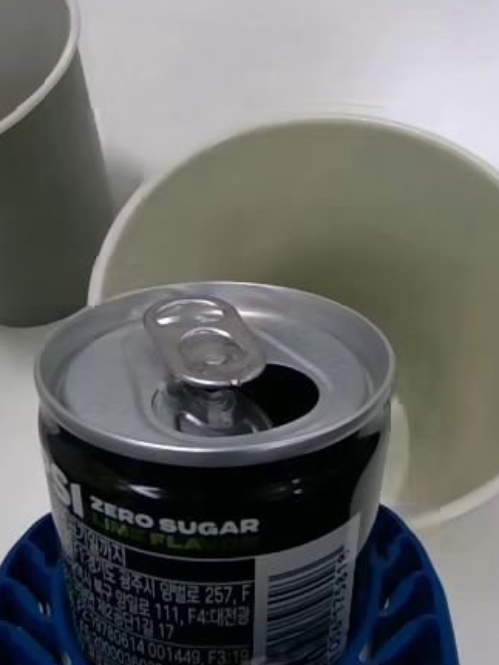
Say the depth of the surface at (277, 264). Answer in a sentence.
Looking through the camera, the surface at (277, 264) is about 39.5 centimeters away.
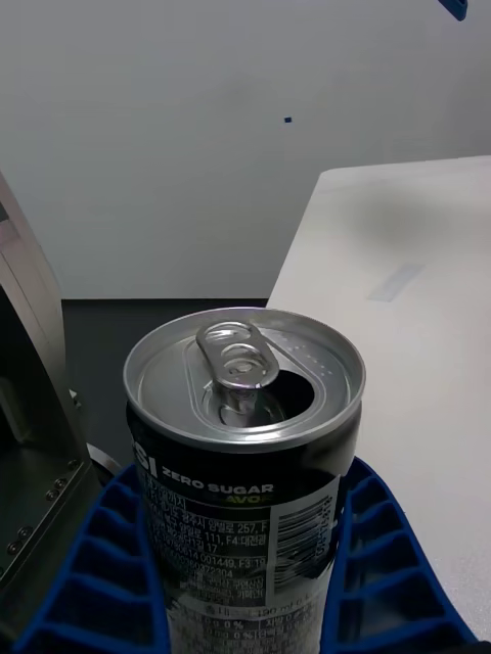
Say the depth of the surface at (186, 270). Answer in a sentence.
Looking through the camera, the surface at (186, 270) is about 162.8 centimeters away.
